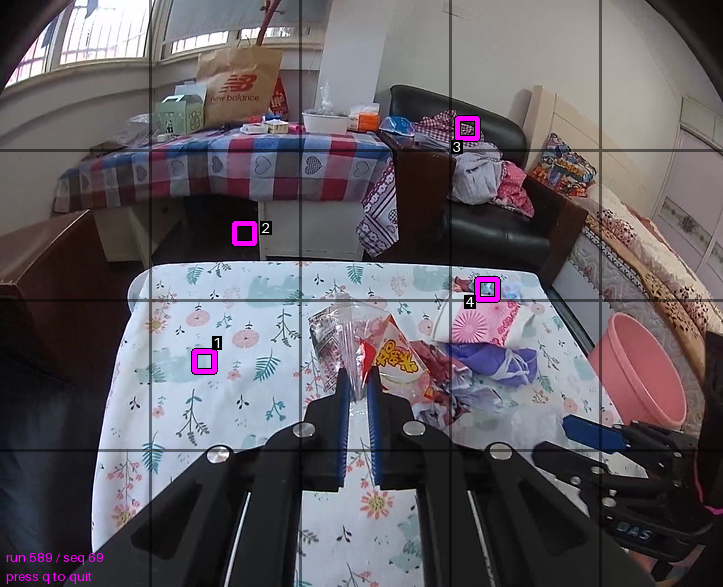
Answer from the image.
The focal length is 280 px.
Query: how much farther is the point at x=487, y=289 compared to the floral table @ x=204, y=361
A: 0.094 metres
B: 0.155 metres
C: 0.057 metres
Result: A
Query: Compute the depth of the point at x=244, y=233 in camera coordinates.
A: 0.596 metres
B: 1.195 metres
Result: B
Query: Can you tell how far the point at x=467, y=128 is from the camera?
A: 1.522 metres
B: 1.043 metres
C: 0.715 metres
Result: B
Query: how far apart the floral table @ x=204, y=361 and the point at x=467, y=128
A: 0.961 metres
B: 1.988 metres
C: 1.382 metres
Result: C
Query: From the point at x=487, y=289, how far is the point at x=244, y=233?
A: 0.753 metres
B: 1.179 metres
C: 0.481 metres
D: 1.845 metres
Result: B
